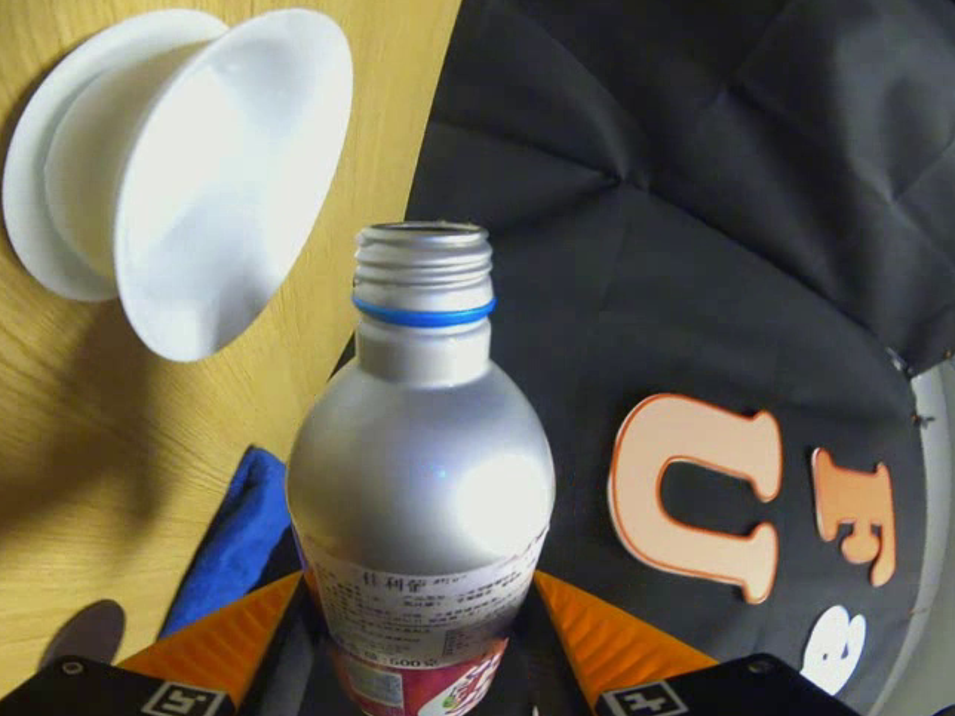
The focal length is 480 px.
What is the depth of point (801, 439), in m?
0.62
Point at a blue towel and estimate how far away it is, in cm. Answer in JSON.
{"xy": [254, 519], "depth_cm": 38.4}
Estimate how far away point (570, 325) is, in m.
0.66
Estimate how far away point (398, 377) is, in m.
0.09
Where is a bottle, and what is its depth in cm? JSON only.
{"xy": [418, 486], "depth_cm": 8.1}
